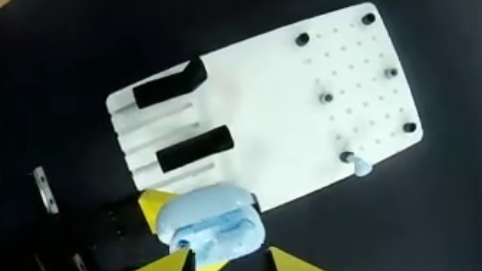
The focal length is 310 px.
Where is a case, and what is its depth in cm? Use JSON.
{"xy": [211, 220], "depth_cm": 14.4}
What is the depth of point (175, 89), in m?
0.258
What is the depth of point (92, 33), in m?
0.276
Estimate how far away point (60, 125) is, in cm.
27.8
